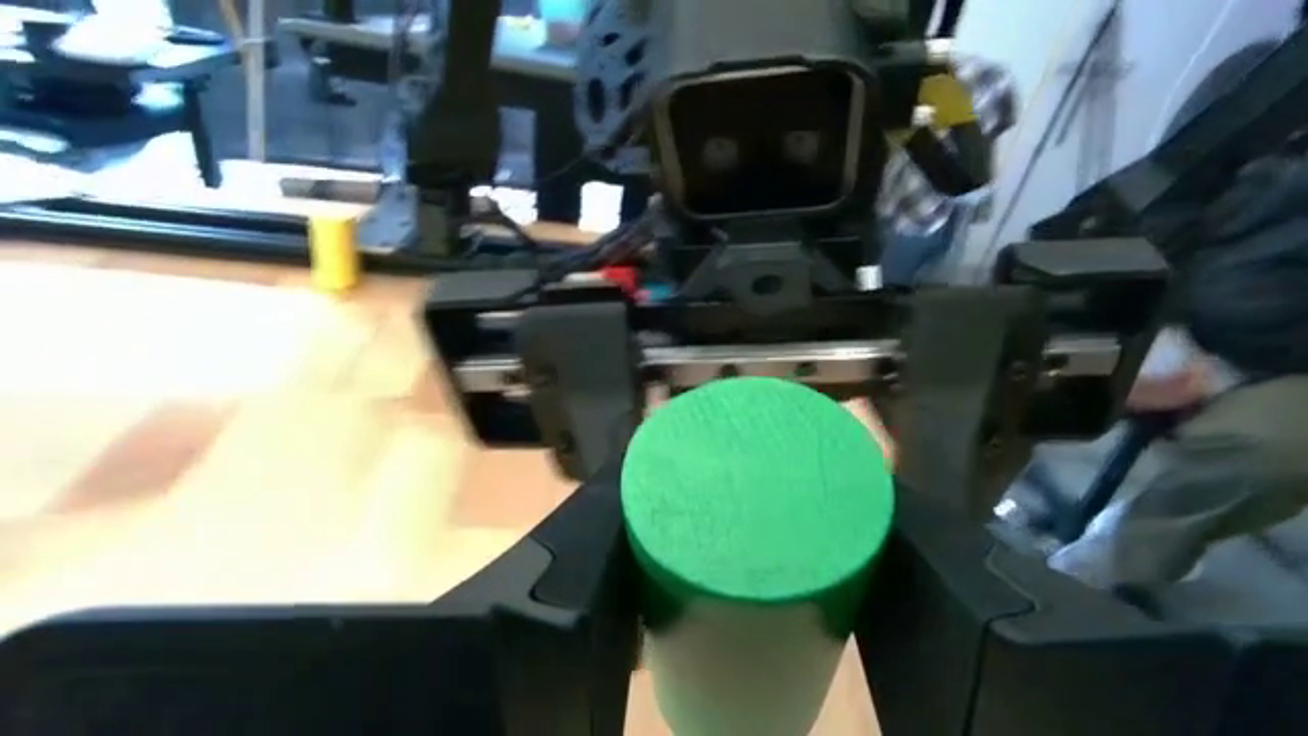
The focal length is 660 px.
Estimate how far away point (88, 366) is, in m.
0.400
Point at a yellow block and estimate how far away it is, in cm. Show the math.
Location: (334, 252)
Edge pixels: (332, 216), (337, 291)
Apparent span = √((337 − 332)² + (291 − 216)²) = 75 px
True span ≈ 5.9 cm
Depth = focal length × true span ÷ apparent span = 660 × 5.9 ÷ 75 = 51.9 cm
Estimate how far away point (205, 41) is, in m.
1.790
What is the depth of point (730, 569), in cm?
6.5
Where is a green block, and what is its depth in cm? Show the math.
Location: (757, 473)
Edge pixels: (636, 557), (875, 557)
Apparent span = 875 − 636 = 239 px
True span ≈ 2.4 cm
Depth = focal length × true span ÷ apparent span = 660 × 2.4 ÷ 239 = 6.6 cm
